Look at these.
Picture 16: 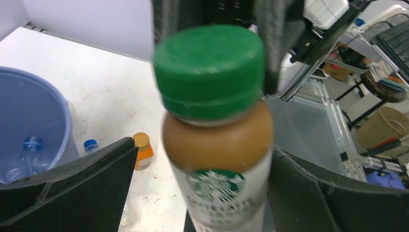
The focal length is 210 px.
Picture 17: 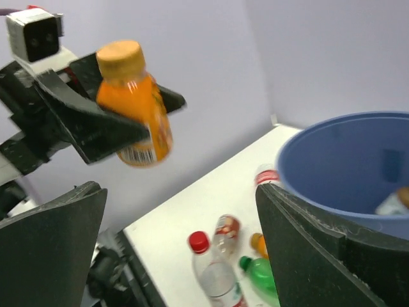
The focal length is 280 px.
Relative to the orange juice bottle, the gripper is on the right.
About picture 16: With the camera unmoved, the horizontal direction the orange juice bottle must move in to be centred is right.
